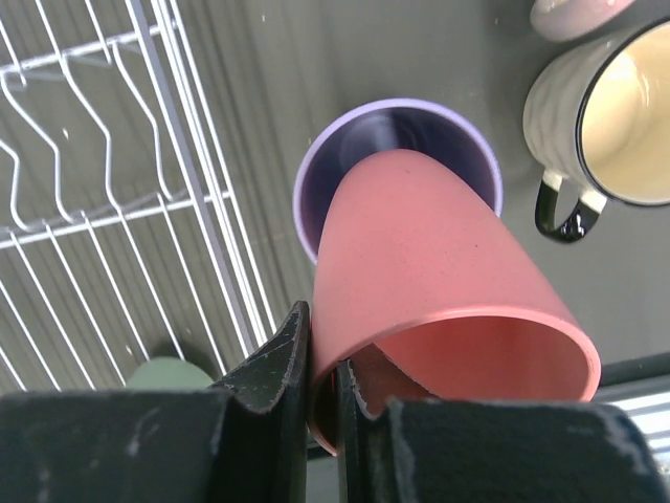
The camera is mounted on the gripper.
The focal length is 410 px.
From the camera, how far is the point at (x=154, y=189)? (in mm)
302 mm.

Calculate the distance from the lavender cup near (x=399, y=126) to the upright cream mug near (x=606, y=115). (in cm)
14.1 cm.

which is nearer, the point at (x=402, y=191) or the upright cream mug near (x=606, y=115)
The point at (x=402, y=191).

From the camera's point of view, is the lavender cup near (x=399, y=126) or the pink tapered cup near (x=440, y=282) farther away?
The lavender cup.

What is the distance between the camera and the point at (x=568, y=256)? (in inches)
12.1 in.

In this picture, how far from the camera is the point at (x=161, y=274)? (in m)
0.325 m.

